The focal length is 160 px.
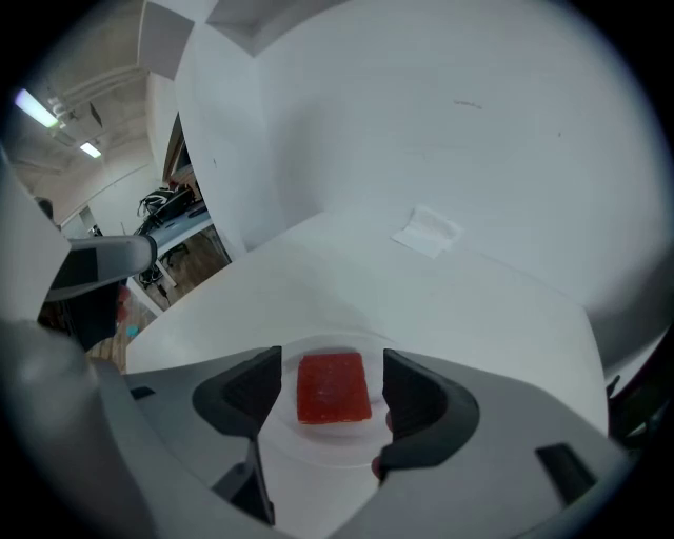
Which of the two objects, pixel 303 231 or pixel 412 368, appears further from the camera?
pixel 303 231

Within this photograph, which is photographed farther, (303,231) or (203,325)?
(303,231)

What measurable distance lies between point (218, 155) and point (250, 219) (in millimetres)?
240

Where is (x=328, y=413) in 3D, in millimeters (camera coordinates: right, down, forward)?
(-7, 117, 104)

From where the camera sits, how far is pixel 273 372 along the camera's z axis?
7.7cm

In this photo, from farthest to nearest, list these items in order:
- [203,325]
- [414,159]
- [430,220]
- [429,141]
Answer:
[430,220], [414,159], [429,141], [203,325]

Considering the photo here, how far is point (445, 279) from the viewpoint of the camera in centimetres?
24.4

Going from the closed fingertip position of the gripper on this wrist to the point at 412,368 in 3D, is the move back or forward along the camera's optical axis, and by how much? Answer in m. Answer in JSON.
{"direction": "back", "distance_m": 0.047}

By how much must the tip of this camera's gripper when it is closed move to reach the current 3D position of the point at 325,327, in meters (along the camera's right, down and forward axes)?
(-0.007, 0.023, 0.095)

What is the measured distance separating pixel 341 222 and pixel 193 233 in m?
0.878

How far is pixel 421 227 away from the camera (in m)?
0.327

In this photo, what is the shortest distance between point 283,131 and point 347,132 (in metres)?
0.221

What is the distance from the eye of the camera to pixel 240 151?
0.389 m

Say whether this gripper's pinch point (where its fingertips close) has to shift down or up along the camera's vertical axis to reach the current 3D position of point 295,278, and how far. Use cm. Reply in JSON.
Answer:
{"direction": "up", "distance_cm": 3.9}

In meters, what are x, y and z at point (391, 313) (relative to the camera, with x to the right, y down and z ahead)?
(0.077, 0.060, 0.212)

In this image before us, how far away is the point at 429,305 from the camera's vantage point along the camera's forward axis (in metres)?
0.213

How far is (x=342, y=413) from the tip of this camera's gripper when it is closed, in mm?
65

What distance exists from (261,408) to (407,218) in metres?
0.393

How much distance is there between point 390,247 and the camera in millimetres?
316

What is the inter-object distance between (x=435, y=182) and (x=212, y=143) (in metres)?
0.593

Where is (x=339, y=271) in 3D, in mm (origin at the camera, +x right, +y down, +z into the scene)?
(6, 2, 278)

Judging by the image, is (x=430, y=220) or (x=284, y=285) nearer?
(x=284, y=285)

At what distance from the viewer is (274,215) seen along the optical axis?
58.6cm

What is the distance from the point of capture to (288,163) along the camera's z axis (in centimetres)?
44.0

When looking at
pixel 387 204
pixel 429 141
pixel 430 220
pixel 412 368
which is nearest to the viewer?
pixel 412 368

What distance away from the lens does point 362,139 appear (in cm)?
28.7

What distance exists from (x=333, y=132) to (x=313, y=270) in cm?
33.2
